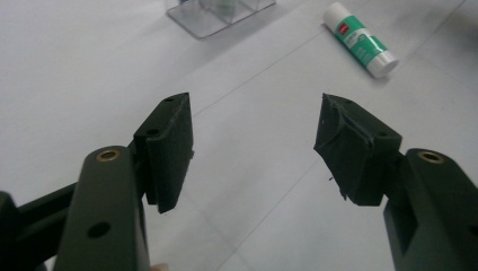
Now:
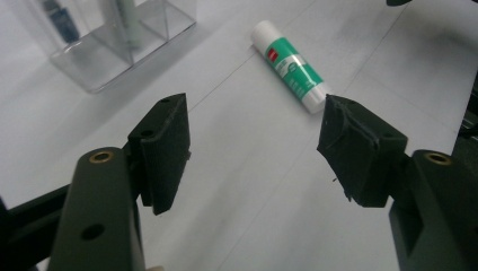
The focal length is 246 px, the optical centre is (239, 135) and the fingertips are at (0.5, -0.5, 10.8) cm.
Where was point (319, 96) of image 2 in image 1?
[386, 60]
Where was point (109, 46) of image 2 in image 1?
[211, 10]
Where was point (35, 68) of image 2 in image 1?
[156, 18]
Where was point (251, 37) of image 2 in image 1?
[324, 17]
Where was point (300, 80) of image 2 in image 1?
[368, 48]
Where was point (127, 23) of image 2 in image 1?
out of view
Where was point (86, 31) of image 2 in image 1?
out of view
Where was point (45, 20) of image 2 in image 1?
out of view
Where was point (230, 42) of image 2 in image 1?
[304, 19]
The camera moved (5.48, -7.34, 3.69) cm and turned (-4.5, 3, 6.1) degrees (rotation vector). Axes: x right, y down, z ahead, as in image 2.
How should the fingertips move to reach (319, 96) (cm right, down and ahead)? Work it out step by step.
Match in image 1: (386, 60)
Lens distortion: small
Corrected for the turn = (386, 60) rotated by (4.5, -3, -6.1) degrees = (363, 26)
Shift in y = 26 - 96 = -70 px
Pixels from centre = 26 - 135 = -109 px
Depth = (focal length × move down - pixels from centre × move ahead) / shift = (246 × (-7.34) - (-109) × 3.69) / (-70) = (-1805.64 - (-402.21)) / (-70) = -1403.43 / (-70) = 20.0 cm
Right of the camera = (x - centre x) × depth / focal length = (319 - 239) × 20.0 / 246 = 6.5 cm
Down from the camera = (y - centre y) × depth / focal length = (96 - 135) × 20.0 / 246 = -3.2 cm
Offset = (right, down, depth) - fingertips = (6.5, -3.2, 20.0) - (0.5, -0.5, 10.8) = (6.0, -2.7, 9.2) cm
Between the fingers? no
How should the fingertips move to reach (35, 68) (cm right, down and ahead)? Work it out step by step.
Match in image 1: (156, 18)
Lens distortion: small
Corrected for the turn = (156, 18) rotated by (4.5, -3, -6.1) degrees = (124, 2)
Shift in x = 124 - 35 = 89 px
Pixels from centre = 124 - 239 = -115 px
Depth = (focal length × move right - pixels from centre × move ahead) / shift = (246 × 5.48 - (-115) × 3.69) / 89 = (1348.08 - (-424.35)) / 89 = 1772.43 / 89 = 19.9 cm
Right of the camera ≈ -16.7 cm
Down from the camera ≈ -5.5 cm
Offset = (right, down, depth) - fingertips = (-16.7, -5.5, 19.9) - (0.5, -0.5, 10.8) = (-17.2, -5.0, 9.1) cm
Between the fingers? no
